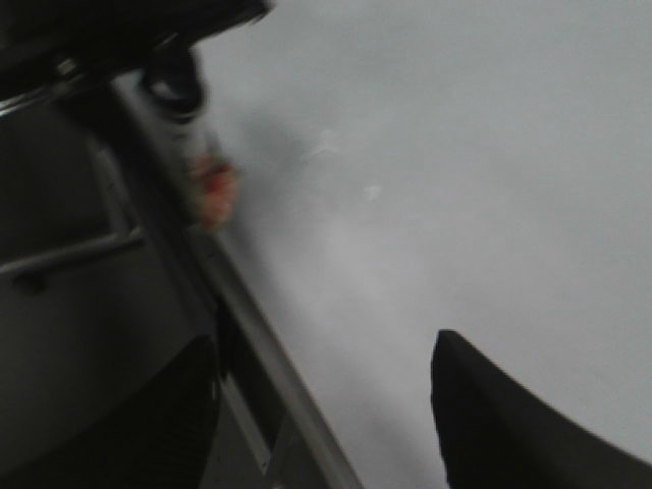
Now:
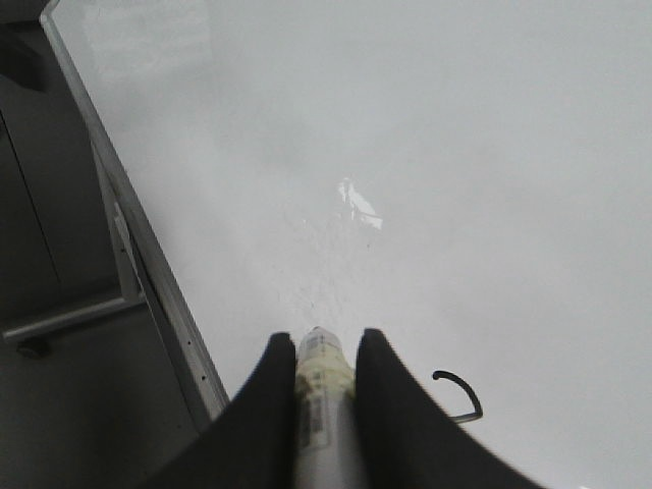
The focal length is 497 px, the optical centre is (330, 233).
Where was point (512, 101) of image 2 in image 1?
out of view
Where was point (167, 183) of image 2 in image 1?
hidden
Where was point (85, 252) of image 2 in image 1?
[76, 188]
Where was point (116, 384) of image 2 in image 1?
[112, 318]
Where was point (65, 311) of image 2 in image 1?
[58, 247]
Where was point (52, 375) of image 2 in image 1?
[47, 310]
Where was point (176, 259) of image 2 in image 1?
hidden
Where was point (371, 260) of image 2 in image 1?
[378, 132]
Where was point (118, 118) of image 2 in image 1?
hidden
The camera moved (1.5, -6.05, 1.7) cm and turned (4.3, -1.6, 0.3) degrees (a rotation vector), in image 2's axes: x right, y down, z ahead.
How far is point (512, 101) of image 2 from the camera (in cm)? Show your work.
Same point in image 1: out of view, so can't triangulate
Depth ≈ 29.9 cm
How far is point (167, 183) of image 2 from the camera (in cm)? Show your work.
Same point in image 1: hidden, so can't triangulate
Depth ≈ 45.3 cm
